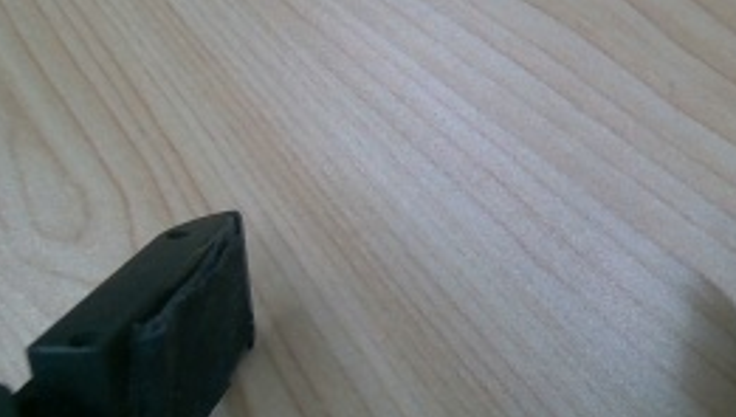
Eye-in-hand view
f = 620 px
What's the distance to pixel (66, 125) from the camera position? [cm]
Roughly 12.9 centimetres from the viewpoint.
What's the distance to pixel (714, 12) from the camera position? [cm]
Roughly 12.7 centimetres from the viewpoint.
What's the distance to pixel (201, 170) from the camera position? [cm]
Roughly 12.1 centimetres from the viewpoint.
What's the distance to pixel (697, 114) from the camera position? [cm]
Roughly 11.5 centimetres from the viewpoint.
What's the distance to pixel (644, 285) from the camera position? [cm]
Roughly 10.1 centimetres from the viewpoint.
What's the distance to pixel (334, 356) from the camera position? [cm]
Roughly 10.2 centimetres from the viewpoint.
